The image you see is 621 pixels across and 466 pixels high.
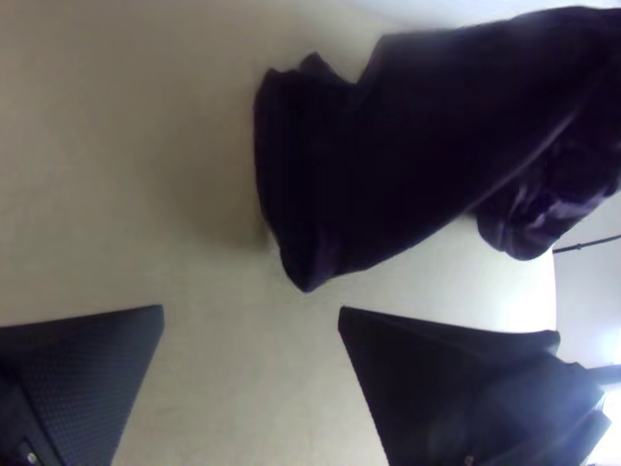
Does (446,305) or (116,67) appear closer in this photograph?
(116,67)

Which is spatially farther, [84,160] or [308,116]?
[308,116]

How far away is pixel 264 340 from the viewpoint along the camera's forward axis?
208 mm

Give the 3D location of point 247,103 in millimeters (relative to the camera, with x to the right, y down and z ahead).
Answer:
(-52, -115, 241)

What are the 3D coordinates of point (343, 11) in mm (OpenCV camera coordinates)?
(69, -332, 360)

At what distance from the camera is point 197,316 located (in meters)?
0.188

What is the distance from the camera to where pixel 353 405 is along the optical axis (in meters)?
0.235

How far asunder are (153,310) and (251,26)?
312 mm

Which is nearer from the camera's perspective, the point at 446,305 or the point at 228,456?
the point at 228,456

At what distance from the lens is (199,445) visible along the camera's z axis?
167 millimetres

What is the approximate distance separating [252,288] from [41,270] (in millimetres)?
155

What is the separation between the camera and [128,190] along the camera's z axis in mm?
179

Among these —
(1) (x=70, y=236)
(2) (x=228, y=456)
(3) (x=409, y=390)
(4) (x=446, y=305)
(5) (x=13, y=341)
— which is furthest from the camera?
(4) (x=446, y=305)

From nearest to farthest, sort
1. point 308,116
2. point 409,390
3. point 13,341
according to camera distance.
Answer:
1. point 13,341
2. point 409,390
3. point 308,116

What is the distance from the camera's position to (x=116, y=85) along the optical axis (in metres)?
0.185

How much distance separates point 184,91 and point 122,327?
215 mm

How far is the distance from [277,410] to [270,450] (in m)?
0.038

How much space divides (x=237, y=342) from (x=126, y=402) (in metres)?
0.133

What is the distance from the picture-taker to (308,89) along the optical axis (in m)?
0.249

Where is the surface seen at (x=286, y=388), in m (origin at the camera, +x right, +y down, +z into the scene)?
(-0.014, 0.120, 0.208)

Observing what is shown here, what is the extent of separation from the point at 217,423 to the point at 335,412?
0.103 m

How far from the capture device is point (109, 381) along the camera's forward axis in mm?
59

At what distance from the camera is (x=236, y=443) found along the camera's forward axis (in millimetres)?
180
